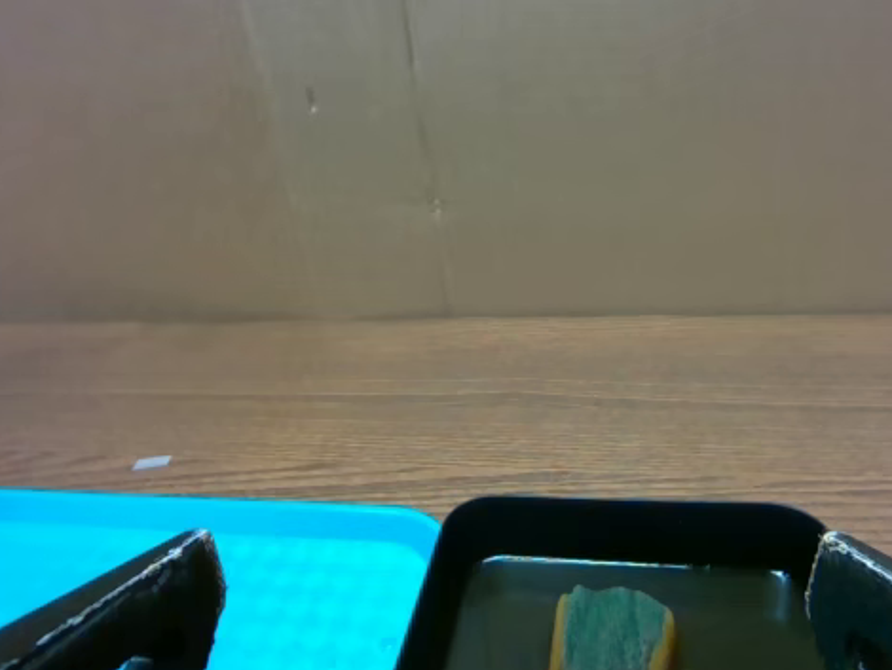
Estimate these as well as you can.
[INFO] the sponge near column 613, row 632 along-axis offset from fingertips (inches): 4.4
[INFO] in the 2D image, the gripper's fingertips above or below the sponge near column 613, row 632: above
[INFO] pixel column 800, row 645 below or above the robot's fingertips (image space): below
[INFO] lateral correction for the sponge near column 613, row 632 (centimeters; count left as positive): -4.2
